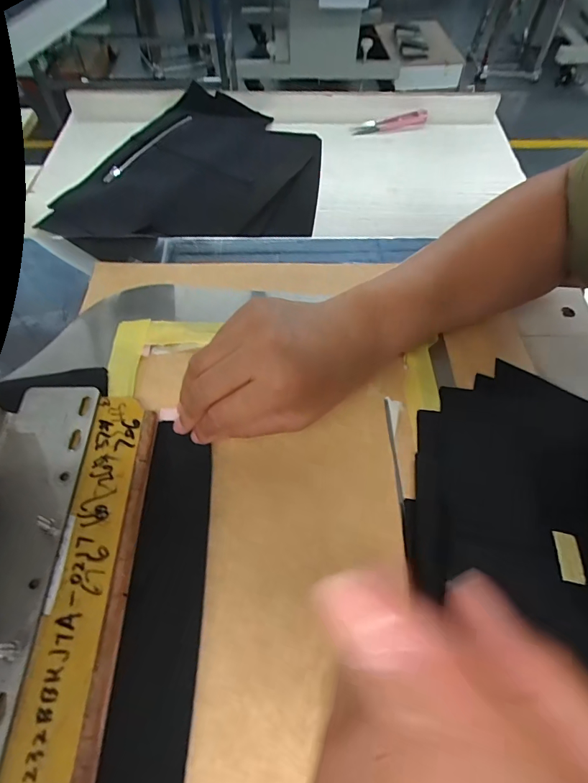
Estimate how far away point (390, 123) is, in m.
0.522
